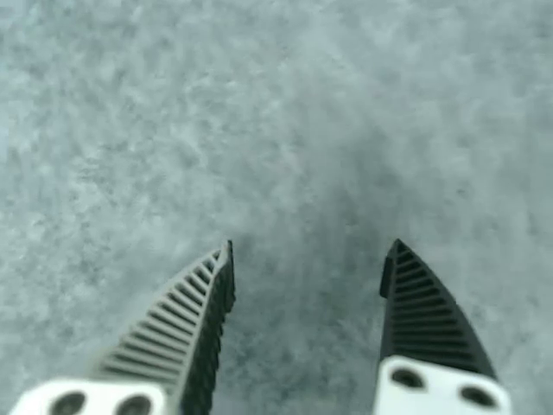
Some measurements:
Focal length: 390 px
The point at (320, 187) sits 5.0 in from the camera.
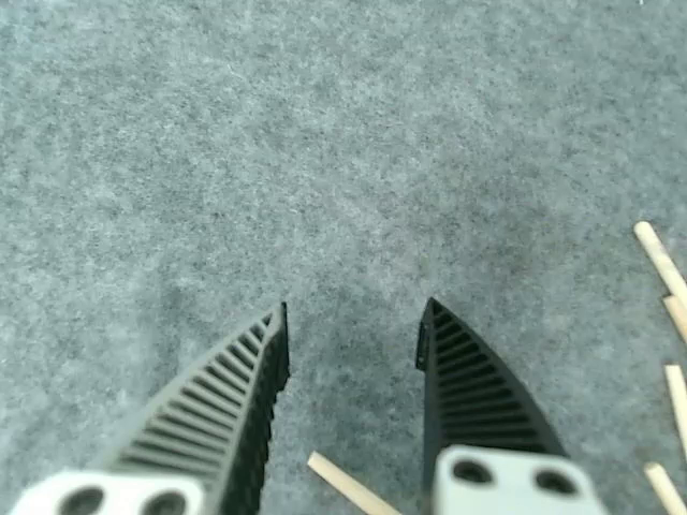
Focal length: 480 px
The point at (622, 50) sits 7.0 in from the camera.
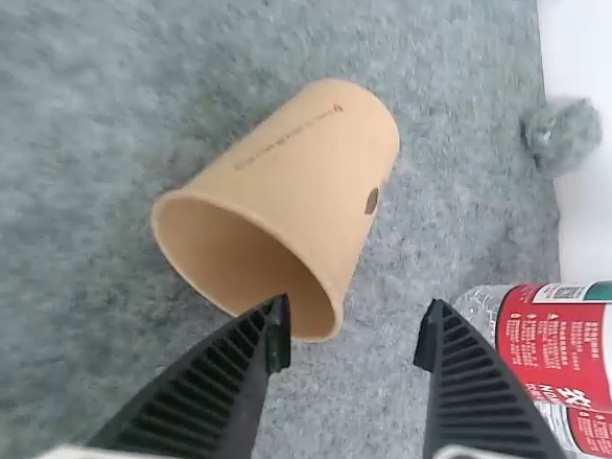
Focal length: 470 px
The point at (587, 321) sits 8.5 in from the camera.
